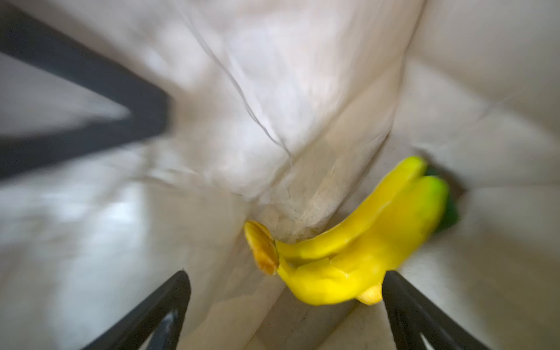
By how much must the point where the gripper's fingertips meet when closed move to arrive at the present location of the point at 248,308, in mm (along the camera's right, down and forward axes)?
(-39, 88, 115)

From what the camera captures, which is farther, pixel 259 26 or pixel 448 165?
pixel 448 165

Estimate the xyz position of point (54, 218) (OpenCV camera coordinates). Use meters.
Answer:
(-0.090, 0.018, 0.076)

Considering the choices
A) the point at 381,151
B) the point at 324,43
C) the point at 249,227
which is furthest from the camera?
the point at 381,151

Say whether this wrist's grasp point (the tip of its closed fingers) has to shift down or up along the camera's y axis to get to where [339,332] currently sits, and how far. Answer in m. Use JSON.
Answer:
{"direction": "down", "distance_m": 0.114}

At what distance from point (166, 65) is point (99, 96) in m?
0.024

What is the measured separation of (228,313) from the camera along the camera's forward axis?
0.601 feet

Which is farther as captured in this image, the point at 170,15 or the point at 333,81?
the point at 333,81

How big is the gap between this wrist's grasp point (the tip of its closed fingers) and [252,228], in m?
0.072

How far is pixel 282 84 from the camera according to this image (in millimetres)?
101

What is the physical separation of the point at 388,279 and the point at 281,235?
13.3 centimetres

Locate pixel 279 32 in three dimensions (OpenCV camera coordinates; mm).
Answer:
(-3, -53, 80)

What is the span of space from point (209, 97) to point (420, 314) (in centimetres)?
11.2

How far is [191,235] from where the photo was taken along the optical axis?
0.386 ft

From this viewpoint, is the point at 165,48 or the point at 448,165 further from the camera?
the point at 448,165

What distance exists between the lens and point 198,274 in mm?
128

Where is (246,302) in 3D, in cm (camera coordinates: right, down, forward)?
(-4.2, 12.9, 20.3)

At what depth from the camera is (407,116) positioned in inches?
7.89

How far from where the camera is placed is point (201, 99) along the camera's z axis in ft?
0.293

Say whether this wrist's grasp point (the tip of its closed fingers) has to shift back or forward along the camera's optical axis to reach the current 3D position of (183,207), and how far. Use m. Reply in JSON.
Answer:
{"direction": "forward", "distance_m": 0.018}

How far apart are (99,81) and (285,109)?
0.259 ft

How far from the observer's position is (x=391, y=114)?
8.36 inches

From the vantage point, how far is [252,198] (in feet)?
0.543

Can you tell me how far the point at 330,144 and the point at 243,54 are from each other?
0.395ft

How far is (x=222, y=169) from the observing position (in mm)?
127

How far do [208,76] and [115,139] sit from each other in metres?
0.042

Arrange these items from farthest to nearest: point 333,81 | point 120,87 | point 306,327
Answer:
point 306,327 > point 333,81 > point 120,87
